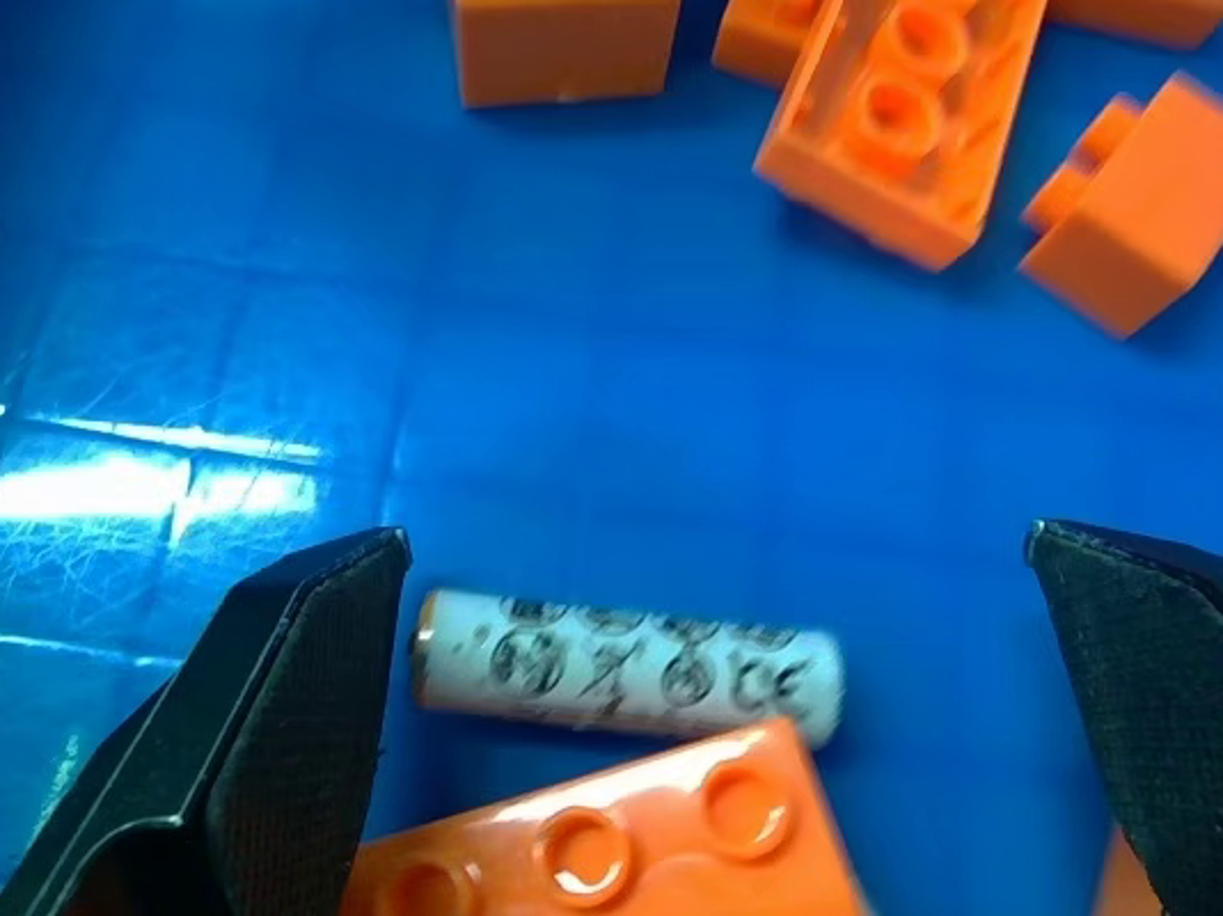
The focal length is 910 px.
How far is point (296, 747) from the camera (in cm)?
7.1
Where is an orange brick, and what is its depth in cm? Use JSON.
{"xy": [894, 117], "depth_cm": 12.7}
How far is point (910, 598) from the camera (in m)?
0.113
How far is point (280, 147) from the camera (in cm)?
12.8
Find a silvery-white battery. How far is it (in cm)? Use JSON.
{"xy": [491, 656], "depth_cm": 9.8}
